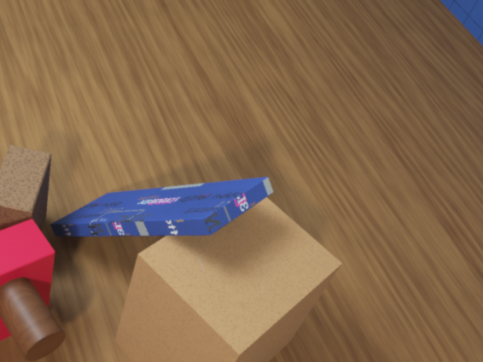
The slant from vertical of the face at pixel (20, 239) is 90 degrees.
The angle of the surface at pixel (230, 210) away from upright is 48 degrees.
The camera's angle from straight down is 46 degrees.
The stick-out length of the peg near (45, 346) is 3.7 cm.
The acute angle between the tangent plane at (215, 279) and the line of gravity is 90 degrees.
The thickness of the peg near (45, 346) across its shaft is 2.2 cm.
